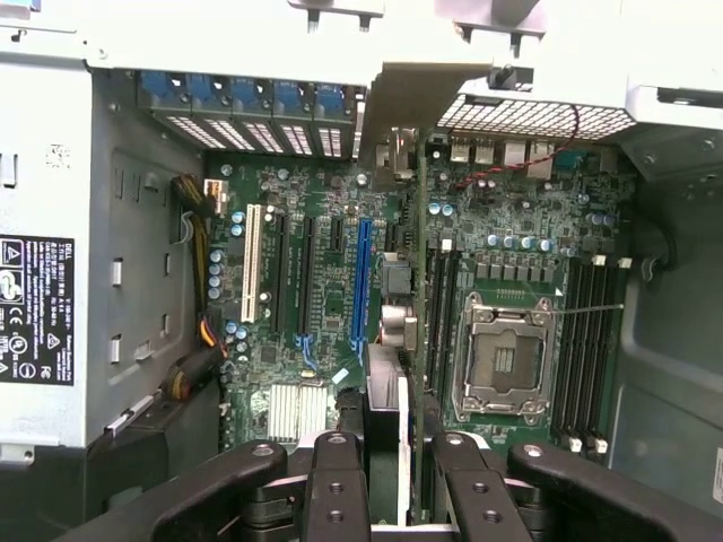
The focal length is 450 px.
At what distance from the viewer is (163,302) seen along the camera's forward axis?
0.272 meters

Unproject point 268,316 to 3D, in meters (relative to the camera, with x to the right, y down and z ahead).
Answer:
(-0.069, 0.030, 0.335)

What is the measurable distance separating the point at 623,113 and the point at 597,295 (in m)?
0.177

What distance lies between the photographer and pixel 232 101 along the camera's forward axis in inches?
8.57

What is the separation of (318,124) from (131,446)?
0.604 feet

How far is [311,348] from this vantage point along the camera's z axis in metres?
0.338

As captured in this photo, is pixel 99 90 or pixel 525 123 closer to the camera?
pixel 99 90

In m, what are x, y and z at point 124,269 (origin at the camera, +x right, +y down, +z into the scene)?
(-0.118, -0.004, 0.221)

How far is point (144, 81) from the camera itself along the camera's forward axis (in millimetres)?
207

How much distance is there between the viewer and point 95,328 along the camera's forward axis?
0.647 ft

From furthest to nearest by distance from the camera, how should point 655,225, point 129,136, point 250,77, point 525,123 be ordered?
point 655,225, point 525,123, point 129,136, point 250,77

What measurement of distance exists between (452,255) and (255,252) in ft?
0.471

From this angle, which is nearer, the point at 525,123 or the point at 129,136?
the point at 129,136

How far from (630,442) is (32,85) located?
0.419 m

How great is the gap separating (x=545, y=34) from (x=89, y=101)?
0.325 metres

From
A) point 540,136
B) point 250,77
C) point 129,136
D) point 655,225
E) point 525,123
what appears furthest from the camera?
point 655,225

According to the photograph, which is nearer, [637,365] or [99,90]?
[99,90]

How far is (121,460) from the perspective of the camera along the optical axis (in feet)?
0.683

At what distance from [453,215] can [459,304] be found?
68 millimetres

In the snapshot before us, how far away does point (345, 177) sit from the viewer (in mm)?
330

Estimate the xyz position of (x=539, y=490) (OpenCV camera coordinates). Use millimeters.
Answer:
(40, 47, 97)

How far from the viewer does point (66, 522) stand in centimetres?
19.5

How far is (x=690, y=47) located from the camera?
13.74 inches
